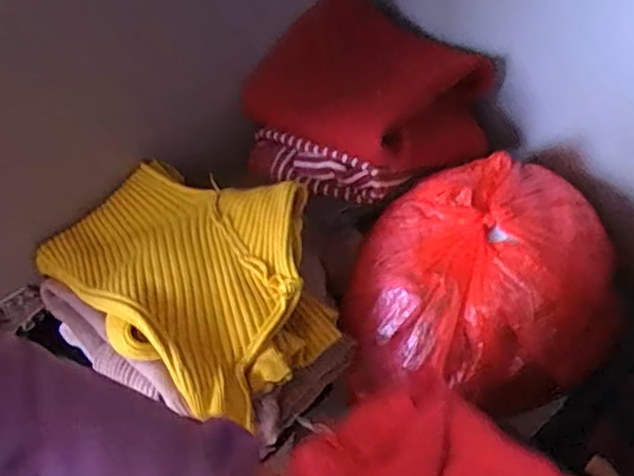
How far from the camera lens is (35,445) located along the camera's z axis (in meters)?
0.295

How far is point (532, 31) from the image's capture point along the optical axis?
2.453 feet

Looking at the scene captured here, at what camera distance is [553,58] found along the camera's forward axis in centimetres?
75.2

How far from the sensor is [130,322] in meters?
0.492

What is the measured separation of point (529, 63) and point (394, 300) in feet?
1.334

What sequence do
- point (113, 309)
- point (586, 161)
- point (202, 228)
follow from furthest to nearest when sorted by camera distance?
point (586, 161), point (202, 228), point (113, 309)

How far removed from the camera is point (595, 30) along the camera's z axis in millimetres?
707

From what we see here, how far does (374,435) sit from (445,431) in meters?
0.049

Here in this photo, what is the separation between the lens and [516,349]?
0.561 m

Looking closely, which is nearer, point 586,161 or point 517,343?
point 517,343

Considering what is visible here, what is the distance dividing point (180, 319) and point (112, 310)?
56 millimetres

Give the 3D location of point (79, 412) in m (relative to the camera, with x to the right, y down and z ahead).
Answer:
(-0.121, 0.089, 0.310)

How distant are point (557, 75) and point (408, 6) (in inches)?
8.24

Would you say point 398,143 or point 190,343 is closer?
point 190,343

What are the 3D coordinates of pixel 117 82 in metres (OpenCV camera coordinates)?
(-0.228, -0.178, 0.696)

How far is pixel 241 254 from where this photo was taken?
1.787 ft

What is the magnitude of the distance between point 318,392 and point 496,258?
0.212 metres

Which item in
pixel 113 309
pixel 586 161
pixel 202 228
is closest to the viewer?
pixel 113 309

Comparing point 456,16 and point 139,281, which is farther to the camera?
point 456,16

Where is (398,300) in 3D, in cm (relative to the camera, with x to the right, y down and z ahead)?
(7.8, 6.0, 57.4)

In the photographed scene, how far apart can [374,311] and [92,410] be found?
1.072 feet

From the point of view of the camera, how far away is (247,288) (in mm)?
536

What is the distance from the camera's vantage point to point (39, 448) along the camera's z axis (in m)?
0.296
